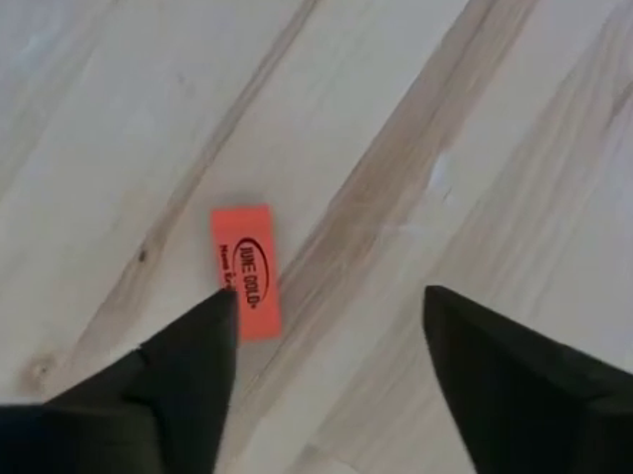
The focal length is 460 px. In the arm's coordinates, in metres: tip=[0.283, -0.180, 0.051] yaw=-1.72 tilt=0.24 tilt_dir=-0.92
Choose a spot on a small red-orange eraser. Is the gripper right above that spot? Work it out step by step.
Small red-orange eraser: pixel (242, 224)
Going straight down, the gripper lands at: (285, 245)
Error right in the image ~ -0.017 m
Error up in the image ~ 0.010 m
Image right, in the arm's axes = (cos(yaw), sin(yaw)) = (cos(-1.72), sin(-1.72)) = (-0.149, -0.989)
Image up, in the arm's axes = (-sin(yaw), cos(yaw)) = (0.989, -0.149)
Move = error right * image right + error up * image up = -0.017 * (-0.149, -0.989) + 0.010 * (0.989, -0.149) = (0.012, 0.015) m
New position = tip + move = (0.283, -0.180) + (0.012, 0.015) = (0.295, -0.165) m
Distance to move = sqrt(0.012**2 + 0.015**2) = 0.019 m
Lined up (within 0.02 m)? 0.019 < 0.02, so yes
